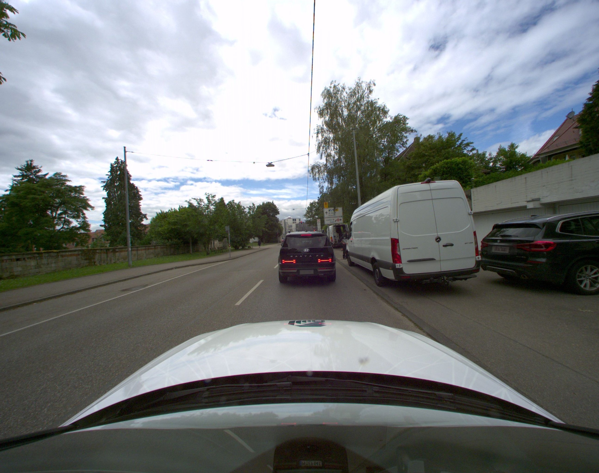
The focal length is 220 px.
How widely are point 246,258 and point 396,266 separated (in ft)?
54.6

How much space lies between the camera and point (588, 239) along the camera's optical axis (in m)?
4.45

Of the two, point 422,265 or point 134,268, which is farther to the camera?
point 134,268

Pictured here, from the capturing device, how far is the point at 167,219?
2952 centimetres

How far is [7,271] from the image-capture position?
11335 millimetres

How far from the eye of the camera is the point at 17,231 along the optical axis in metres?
35.2

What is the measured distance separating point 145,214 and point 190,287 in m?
52.4

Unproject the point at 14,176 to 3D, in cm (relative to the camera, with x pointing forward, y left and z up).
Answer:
(5751, 7422, 1479)

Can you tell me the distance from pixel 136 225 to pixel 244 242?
28.1 metres

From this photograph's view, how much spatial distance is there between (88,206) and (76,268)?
36.3 m

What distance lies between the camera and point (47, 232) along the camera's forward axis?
34.4 metres

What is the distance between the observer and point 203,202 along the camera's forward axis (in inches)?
960

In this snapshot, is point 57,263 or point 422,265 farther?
point 57,263

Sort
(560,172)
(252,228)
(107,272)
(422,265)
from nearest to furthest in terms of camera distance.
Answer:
(422,265) < (560,172) < (107,272) < (252,228)

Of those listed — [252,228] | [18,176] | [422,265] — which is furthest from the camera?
[18,176]

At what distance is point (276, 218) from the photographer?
200 feet

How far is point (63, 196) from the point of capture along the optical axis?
37.9m

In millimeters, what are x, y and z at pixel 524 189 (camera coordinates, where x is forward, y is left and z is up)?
(9415, -9268, 1877)

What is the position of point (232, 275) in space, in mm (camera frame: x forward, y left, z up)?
(9350, 2967, -1678)

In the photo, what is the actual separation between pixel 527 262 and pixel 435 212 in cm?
207

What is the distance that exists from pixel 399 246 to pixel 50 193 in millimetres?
52847

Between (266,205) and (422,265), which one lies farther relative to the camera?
(266,205)

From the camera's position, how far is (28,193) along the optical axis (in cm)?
3519
